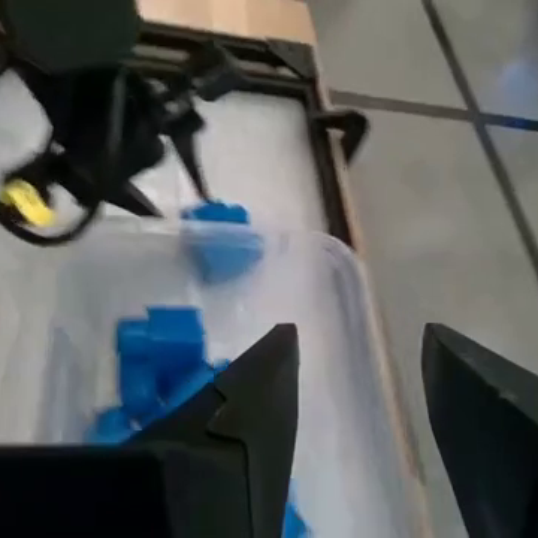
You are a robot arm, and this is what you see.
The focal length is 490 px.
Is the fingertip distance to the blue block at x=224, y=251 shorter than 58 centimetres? yes
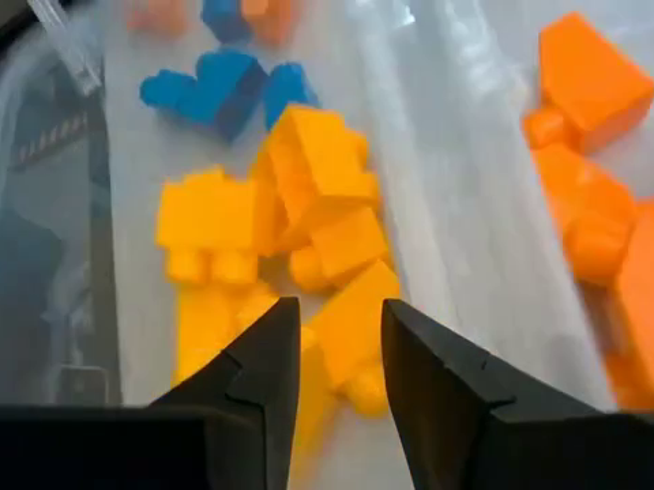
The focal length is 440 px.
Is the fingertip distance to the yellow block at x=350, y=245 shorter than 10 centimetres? no
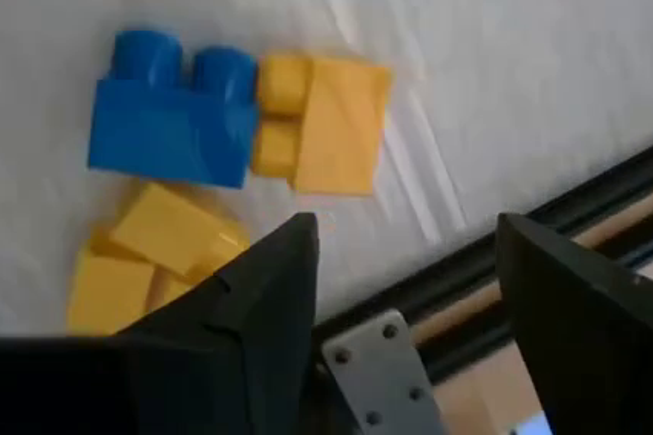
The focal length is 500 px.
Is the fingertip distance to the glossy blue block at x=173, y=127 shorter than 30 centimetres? yes
